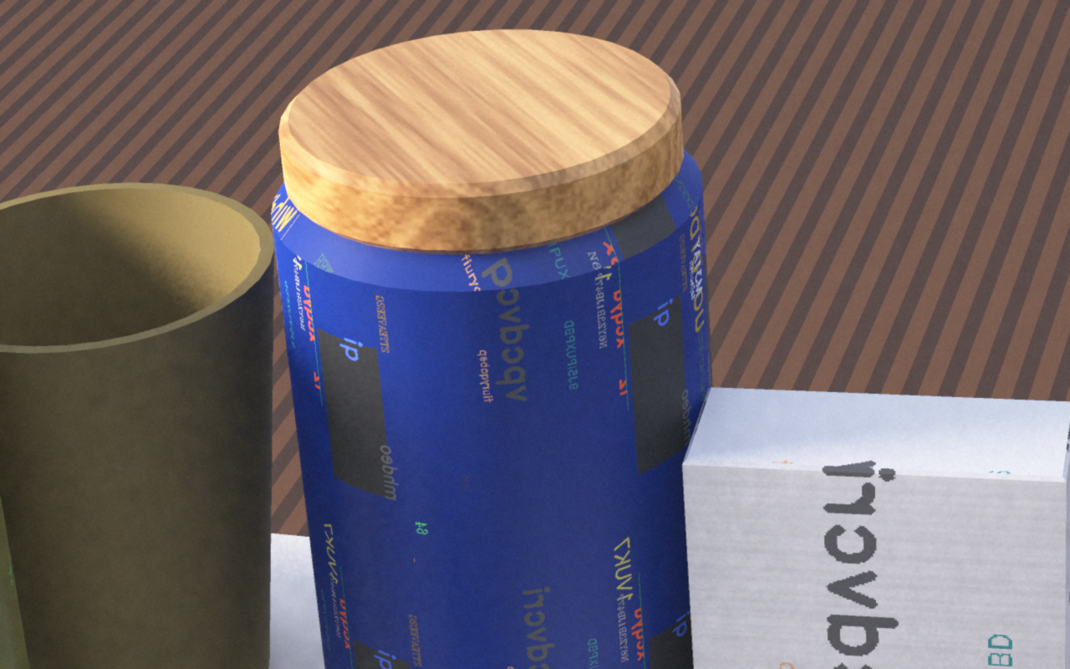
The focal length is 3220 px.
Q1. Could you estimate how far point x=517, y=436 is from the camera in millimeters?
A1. 626 mm

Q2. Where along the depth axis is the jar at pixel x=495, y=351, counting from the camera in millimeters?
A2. 617 mm

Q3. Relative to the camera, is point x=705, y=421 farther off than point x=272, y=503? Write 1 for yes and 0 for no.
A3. 0

